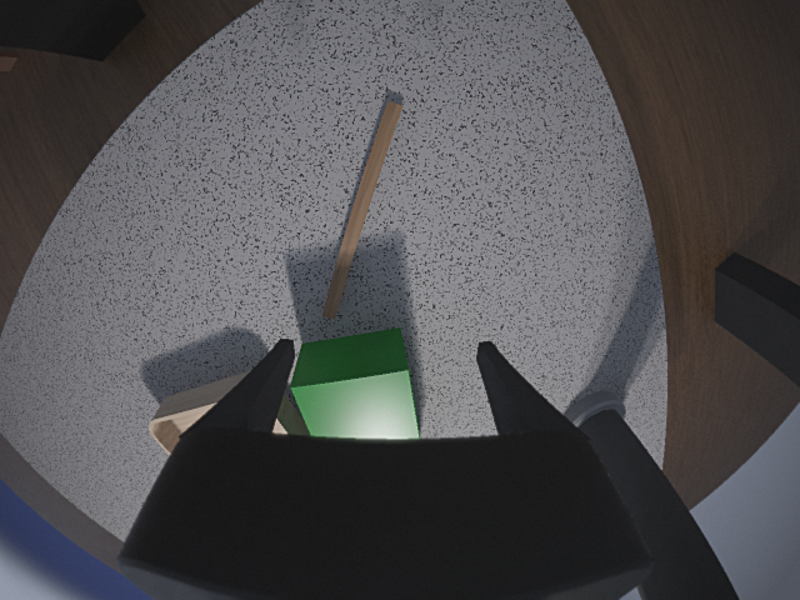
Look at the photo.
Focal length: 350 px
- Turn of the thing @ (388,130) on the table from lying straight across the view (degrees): 71°
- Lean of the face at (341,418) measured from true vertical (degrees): 90°
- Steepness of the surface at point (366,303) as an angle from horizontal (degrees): 0°
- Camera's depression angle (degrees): 65°
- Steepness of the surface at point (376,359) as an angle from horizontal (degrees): 90°
